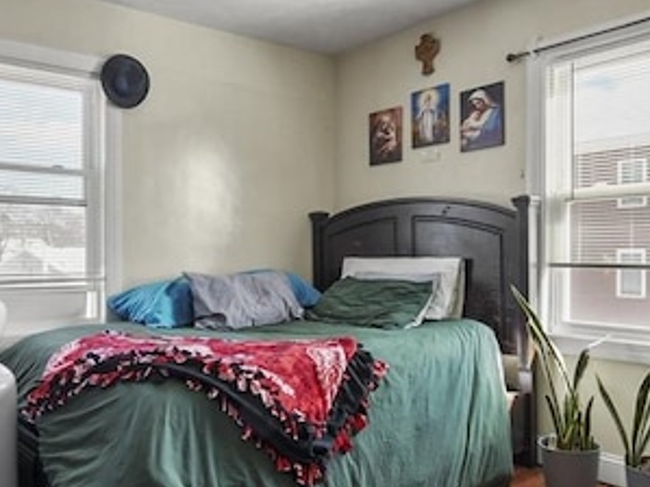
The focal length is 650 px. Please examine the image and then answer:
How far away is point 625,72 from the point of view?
3210 mm

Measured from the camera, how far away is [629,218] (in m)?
3.19

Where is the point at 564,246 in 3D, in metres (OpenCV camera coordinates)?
(1.23, 0.02, 3.41)

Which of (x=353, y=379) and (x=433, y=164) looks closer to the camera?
(x=353, y=379)

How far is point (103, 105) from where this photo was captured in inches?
140

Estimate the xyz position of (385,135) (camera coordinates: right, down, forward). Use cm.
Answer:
(39, -70, 425)

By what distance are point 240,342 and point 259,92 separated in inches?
86.5

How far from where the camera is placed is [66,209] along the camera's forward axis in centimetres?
348

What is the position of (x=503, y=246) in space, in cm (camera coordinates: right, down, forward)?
(95, 2, 351)

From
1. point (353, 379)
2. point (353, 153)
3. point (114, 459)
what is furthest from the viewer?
point (353, 153)

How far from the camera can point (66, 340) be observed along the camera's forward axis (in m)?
2.70

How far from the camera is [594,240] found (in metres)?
3.31

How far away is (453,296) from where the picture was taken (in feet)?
11.6

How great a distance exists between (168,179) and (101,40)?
85 centimetres

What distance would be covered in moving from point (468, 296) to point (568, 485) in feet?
3.61

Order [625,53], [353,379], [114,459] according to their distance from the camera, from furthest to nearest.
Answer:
[625,53] > [353,379] > [114,459]

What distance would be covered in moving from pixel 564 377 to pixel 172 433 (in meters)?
1.91

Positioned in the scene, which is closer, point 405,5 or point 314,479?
point 314,479

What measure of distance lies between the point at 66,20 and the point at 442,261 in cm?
244

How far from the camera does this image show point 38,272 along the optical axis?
3357 mm

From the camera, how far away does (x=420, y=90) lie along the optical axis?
4042 mm

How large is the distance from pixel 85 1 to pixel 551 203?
2.73 meters
